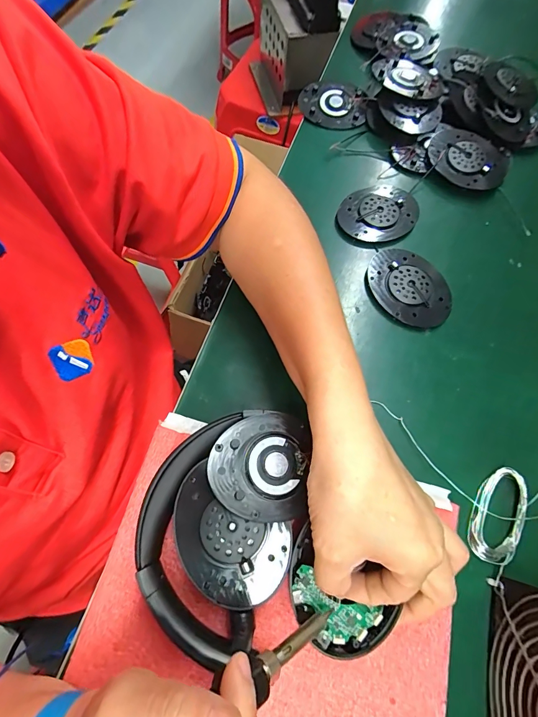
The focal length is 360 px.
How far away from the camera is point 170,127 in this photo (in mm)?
213

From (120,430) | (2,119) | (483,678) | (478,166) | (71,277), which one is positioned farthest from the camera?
(478,166)

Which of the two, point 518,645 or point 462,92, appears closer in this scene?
point 518,645

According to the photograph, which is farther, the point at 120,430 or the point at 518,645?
the point at 120,430

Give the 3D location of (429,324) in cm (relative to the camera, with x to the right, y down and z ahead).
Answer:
(14.6, -3.1, 32.3)

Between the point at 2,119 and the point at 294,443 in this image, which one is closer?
the point at 2,119

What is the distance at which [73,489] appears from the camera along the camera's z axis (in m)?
0.265

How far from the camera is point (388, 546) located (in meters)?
0.179

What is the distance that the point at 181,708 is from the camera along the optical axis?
0.430ft

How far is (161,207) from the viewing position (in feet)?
0.711

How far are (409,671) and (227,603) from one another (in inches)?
4.98

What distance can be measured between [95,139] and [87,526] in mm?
307

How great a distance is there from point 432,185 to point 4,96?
15.01 inches

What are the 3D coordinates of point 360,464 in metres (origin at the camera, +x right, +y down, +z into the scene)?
(0.047, 0.055, 0.183)

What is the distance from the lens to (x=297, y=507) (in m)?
0.233

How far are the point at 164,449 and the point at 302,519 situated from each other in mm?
115

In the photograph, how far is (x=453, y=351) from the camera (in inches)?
12.49

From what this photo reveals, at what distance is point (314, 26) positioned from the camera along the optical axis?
641 mm

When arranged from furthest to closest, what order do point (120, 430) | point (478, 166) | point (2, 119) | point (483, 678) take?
point (478, 166), point (120, 430), point (483, 678), point (2, 119)

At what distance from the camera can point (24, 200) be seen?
0.577ft

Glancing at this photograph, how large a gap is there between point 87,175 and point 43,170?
2.4cm

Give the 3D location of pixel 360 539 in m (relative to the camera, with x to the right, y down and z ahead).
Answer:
(0.047, 0.092, 0.181)

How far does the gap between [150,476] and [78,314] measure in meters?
0.127
